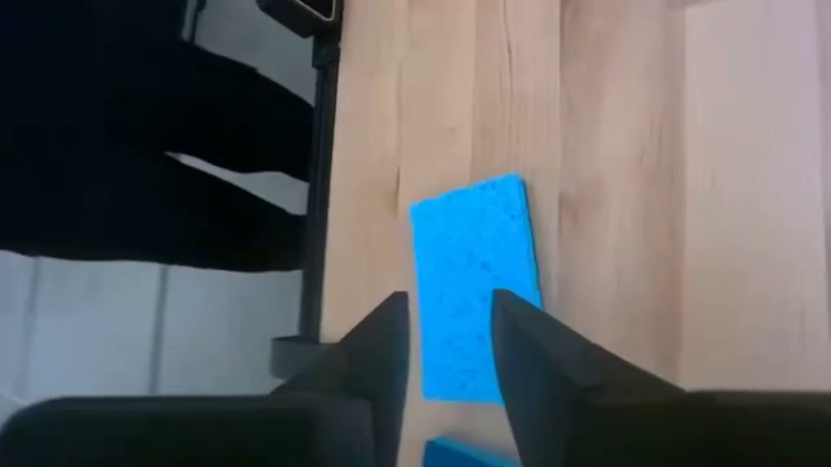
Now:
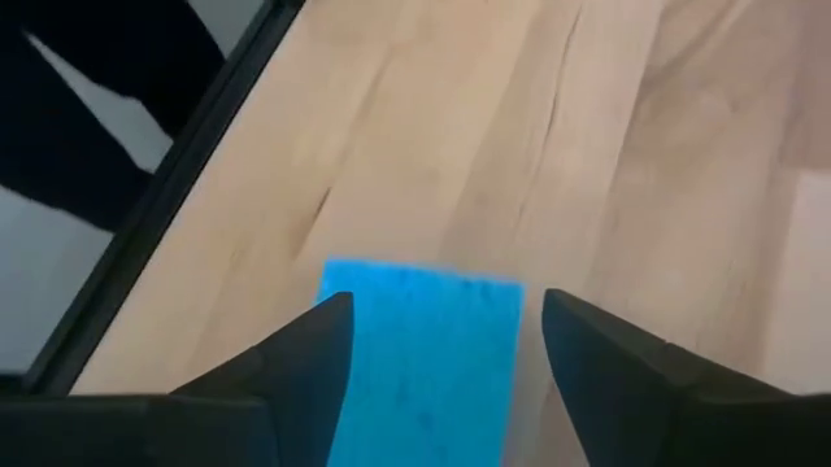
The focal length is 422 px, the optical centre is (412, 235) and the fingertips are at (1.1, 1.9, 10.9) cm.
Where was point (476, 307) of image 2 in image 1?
[492, 200]
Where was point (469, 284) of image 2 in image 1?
[485, 186]
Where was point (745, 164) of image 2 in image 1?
[645, 24]
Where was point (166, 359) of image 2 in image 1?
[356, 305]
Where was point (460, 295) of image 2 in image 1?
[481, 196]
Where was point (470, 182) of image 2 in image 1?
[474, 123]
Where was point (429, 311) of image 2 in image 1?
[468, 212]
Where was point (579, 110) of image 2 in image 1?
[525, 42]
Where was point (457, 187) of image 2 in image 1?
[468, 131]
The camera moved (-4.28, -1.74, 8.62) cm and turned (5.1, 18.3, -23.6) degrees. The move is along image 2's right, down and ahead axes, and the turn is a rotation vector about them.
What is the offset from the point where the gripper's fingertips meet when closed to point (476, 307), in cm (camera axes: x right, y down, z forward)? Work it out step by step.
Same point in image 1: (492, 200)
Lens distortion: small
Without the rotation = (492, 200) rotated by (-5.1, -18.3, 23.6) degrees = (359, 244)
Parallax in x = 359 - 476 = -117 px
Pixels from centre = 359 - 412 = -53 px
Depth = (focal length * move right - pixels from centre * move ahead) / parallax = (422 * (-4.28) - (-53) * 8.62) / (-117) = (-1806.16 - (-456.86)) / (-117) = -1349.3 / (-117) = 11.5 cm
Right of the camera = (x - centre x) * depth / focal length = (476 - 412) * 11.5 / 422 = 1.7 cm
Down from the camera = (y - centre y) * depth / focal length = (307 - 235) * 11.5 / 422 = 2.0 cm
From the fingertips = (right, down, depth) - fingertips = (1.7, 2.0, 11.5) - (1.1, 1.9, 10.9) = (0.6, 0.1, 0.6) cm
Between the fingers? maybe
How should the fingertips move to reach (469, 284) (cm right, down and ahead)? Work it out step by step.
Same point in image 1: (485, 186)
Lens distortion: small
Without the rotation = (485, 186) rotated by (-5.1, -18.3, 23.6) degrees = (358, 229)
Parallax in x = 358 - 469 = -111 px
Pixels from centre = 358 - 412 = -54 px
Depth = (focal length * move right - pixels from centre * move ahead) / parallax = (422 * (-4.28) - (-54) * 8.62) / (-111) = (-1806.16 - (-465.48)) / (-111) = -1340.68 / (-111) = 12.1 cm
Right of the camera = (x - centre x) * depth / focal length = (469 - 412) * 12.1 / 422 = 1.6 cm
Down from the camera = (y - centre y) * depth / focal length = (284 - 235) * 12.1 / 422 = 1.4 cm
From the fingertips = (right, down, depth) - fingertips = (1.6, 1.4, 12.1) - (1.1, 1.9, 10.9) = (0.5, -0.5, 1.2) cm
Between the fingers? maybe
